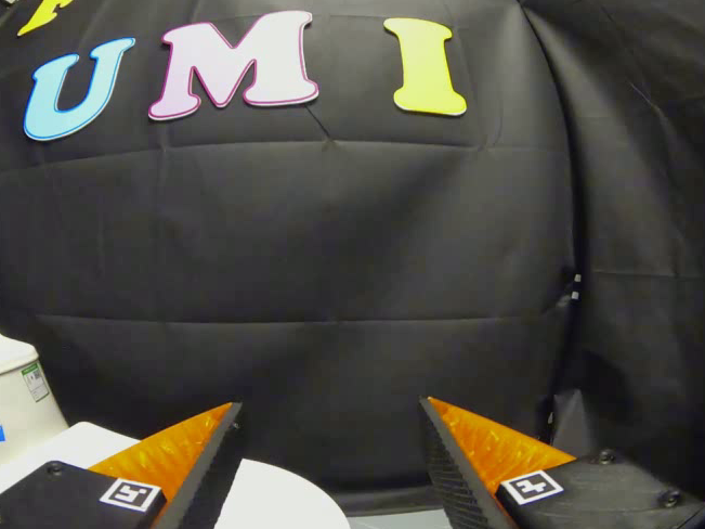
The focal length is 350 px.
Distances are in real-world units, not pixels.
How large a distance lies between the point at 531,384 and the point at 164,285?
2.825 feet

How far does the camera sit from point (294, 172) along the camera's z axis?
2.131 ft

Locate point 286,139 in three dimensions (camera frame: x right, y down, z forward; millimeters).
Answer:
(-126, -280, 644)

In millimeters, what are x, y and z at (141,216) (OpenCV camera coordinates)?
(-417, -110, 611)

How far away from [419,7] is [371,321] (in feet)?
2.901

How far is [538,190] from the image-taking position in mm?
712

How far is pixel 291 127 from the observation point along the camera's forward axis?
64.4cm

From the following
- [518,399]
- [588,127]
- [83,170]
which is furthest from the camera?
[518,399]

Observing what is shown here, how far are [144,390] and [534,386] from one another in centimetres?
89.6

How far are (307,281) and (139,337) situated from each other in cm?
37.2

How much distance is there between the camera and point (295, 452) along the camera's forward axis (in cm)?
67.0

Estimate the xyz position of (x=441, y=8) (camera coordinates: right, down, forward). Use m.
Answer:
(0.246, -0.758, 0.665)

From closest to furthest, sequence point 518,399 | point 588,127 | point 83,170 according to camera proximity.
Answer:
point 83,170 < point 588,127 < point 518,399

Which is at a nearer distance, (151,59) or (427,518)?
(151,59)

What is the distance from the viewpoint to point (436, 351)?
2.287 ft

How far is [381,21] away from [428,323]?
799mm

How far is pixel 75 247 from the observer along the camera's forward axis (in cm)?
58.5

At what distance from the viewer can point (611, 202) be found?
615 mm

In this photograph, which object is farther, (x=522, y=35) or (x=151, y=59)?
(x=522, y=35)

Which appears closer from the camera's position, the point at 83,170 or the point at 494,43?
the point at 83,170

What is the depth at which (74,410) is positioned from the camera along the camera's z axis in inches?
23.05

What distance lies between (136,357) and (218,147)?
1.694 feet

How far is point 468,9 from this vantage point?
2.201ft
